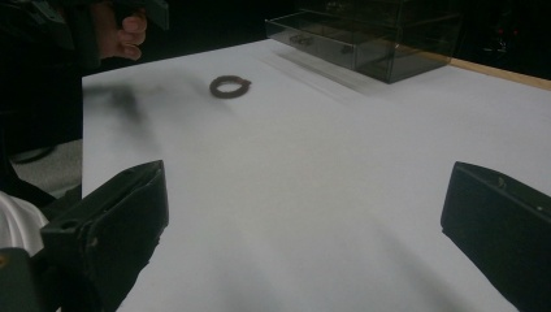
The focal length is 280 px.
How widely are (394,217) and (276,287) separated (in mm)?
96

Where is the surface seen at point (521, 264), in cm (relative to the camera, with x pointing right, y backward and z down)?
(5.4, -6.1, 2.4)

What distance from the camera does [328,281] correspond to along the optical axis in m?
0.163

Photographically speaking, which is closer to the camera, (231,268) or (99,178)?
(231,268)

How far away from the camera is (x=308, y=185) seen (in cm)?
23.2

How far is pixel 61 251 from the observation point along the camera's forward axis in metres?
0.058

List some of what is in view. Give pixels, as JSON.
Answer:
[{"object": "ring", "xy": [230, 85]}]

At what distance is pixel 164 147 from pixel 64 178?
1.463 metres

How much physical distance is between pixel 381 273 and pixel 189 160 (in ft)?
0.627

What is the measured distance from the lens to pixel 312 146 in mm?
276

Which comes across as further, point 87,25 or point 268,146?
point 87,25

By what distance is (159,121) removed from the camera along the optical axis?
34.1 cm

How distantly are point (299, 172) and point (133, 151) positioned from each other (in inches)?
6.89

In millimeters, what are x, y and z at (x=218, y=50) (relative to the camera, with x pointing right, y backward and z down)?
(-117, -587, -220)

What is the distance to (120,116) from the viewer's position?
36.0 centimetres

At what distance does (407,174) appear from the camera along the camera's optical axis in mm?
233

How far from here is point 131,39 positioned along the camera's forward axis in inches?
13.43

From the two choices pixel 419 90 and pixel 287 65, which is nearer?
pixel 419 90
